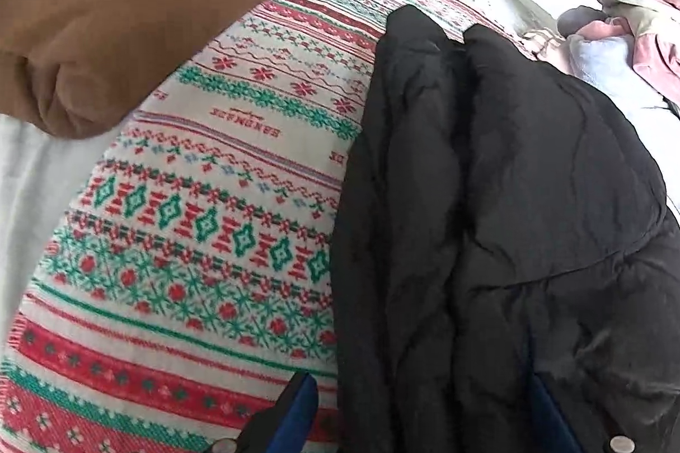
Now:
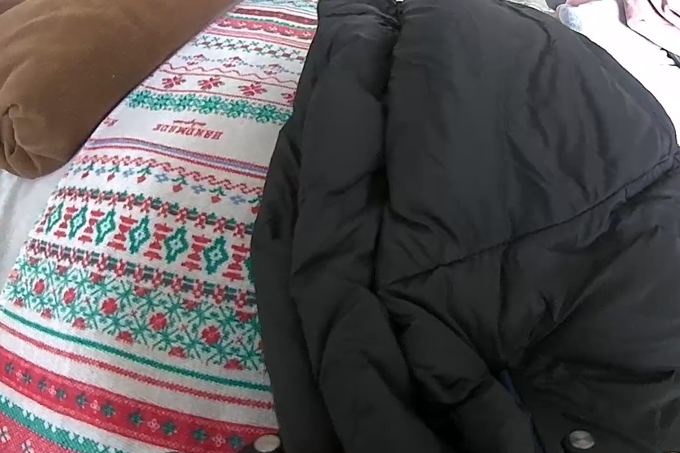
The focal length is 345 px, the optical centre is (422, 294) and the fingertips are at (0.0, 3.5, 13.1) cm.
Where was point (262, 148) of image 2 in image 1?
[317, 154]
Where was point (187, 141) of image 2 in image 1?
[247, 133]
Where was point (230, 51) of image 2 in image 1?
[278, 41]
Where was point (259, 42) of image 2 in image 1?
[306, 36]
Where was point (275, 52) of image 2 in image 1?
[321, 50]
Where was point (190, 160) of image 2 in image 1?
[252, 155]
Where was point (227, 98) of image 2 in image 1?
[281, 94]
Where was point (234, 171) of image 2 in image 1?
[294, 173]
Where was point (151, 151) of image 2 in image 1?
[213, 138]
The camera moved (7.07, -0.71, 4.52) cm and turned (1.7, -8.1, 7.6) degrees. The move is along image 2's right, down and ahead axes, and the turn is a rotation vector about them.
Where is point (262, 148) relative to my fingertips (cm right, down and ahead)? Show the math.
Same point in image 1: (317, 154)
Lens distortion: too large to triangulate
Depth ≈ 15.2 cm
Right of the camera ≈ -8.2 cm
Down from the camera ≈ -7.5 cm
Offset = (right, down, depth) - fingertips = (-8.2, -7.5, 15.2) - (0.0, 3.5, 13.1) = (-8.2, -11.0, 2.1) cm
If I closed now, would that point be between the fingertips? no
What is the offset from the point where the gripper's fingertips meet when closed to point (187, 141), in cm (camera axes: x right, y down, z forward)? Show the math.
Same point in image 1: (247, 133)
Lens distortion: too large to triangulate
Depth ≈ 13.5 cm
Right of the camera ≈ -12.1 cm
Down from the camera ≈ -7.9 cm
Offset = (right, down, depth) - fingertips = (-12.1, -7.9, 13.5) - (0.0, 3.5, 13.1) = (-12.1, -11.4, 0.4) cm
If I closed now, would that point be between the fingertips? no
